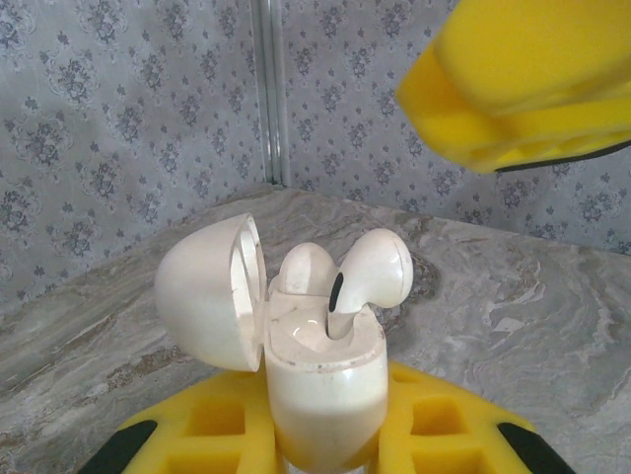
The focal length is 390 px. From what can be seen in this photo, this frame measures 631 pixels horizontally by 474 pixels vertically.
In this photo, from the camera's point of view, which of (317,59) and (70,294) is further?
(317,59)

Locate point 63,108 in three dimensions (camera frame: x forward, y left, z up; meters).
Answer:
(0.472, 0.317, 0.160)

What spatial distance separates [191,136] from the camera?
2.146 ft

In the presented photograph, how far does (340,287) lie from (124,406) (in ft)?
1.082

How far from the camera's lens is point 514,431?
60 millimetres

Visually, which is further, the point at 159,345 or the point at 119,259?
the point at 119,259

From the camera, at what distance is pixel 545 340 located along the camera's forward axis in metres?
0.385

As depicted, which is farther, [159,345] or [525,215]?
[525,215]

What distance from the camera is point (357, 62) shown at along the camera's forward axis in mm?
685

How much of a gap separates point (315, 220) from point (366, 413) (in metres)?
0.577

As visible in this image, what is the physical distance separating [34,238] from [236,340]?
53.0 cm

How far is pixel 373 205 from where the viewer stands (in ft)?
2.239

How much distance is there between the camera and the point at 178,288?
6.6cm

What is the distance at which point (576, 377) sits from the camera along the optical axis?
0.343 meters

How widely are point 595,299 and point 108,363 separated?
20.72 inches

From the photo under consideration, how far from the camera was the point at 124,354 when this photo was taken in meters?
0.378

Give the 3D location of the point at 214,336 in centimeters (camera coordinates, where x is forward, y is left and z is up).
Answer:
(6.5, 1.8, -1.7)

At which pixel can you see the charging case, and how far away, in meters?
(325, 385), 0.058 meters
